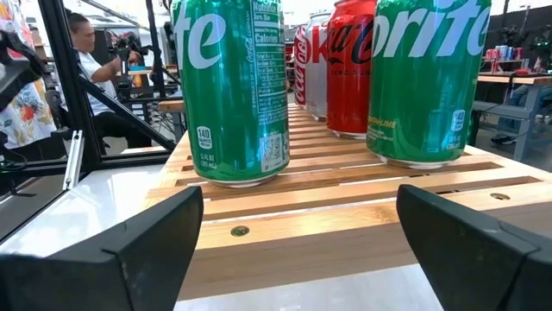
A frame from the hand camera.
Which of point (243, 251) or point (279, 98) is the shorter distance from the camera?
point (243, 251)
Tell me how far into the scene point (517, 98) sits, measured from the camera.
about 303.9 cm
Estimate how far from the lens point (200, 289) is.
about 13.0 cm
